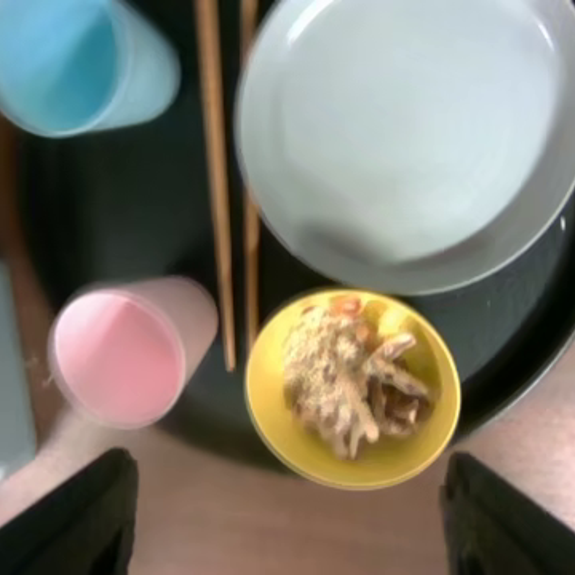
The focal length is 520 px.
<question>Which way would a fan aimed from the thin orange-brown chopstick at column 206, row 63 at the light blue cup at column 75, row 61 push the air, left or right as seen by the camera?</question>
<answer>left</answer>
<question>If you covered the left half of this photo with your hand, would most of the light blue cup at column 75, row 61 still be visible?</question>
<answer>no</answer>
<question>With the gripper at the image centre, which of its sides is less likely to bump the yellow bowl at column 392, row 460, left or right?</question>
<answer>left</answer>
